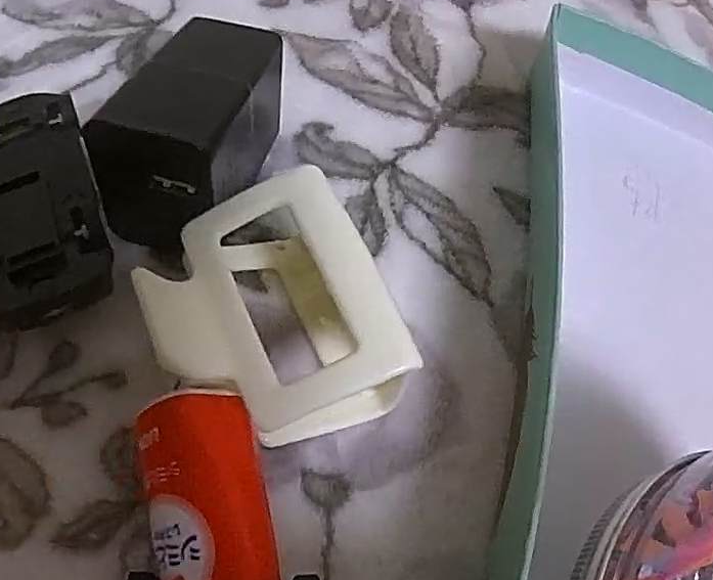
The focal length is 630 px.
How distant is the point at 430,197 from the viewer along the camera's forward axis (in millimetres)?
174

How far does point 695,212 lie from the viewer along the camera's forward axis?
0.617ft

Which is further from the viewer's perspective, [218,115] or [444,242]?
[444,242]

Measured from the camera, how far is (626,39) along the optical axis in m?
0.191

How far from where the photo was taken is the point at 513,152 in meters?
0.189

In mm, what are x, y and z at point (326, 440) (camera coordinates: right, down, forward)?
(-6, 32, 134)

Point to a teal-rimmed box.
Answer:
(543,318)

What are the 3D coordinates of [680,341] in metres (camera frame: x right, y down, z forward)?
(0.092, 0.009, 0.160)

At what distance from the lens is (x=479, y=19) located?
22.5cm

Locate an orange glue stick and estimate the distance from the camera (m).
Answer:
(205, 493), 0.103 m

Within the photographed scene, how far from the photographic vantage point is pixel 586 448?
14.0 centimetres

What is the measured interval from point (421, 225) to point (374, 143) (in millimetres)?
31

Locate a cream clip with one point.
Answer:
(287,310)

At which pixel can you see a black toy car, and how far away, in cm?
[27,222], 12.4 cm

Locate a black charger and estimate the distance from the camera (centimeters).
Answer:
(193, 136), 12.3 centimeters

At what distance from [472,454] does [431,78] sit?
0.407ft

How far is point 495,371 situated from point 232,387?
0.213 feet

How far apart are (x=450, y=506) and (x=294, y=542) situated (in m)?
0.035

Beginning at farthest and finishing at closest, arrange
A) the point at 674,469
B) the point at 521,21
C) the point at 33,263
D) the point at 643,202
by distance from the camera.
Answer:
the point at 521,21 → the point at 643,202 → the point at 33,263 → the point at 674,469

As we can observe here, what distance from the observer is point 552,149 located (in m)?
0.156

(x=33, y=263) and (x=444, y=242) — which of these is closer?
(x=33, y=263)

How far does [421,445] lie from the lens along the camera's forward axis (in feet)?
0.448
